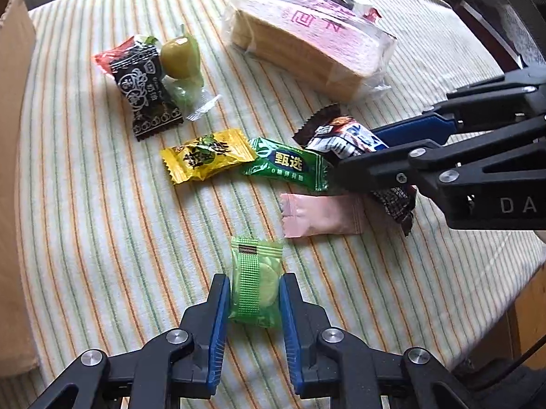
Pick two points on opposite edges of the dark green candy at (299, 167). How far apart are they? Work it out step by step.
Real span ≈ 4.2 cm
Endpoints: (256, 157), (327, 174)
Span in the image = √((327 − 256)² + (174 − 157)²) = 73 px
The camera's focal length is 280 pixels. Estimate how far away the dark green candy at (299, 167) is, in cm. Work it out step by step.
Depth = focal length × real span ÷ span in the image = 280 × 4.2 ÷ 73 = 16.1 cm
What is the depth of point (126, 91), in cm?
14.1
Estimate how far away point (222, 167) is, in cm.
14.9
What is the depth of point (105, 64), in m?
0.14
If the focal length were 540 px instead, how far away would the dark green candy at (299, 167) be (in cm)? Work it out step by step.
Depth = focal length × real span ÷ span in the image = 540 × 4.2 ÷ 73 = 31.1 cm
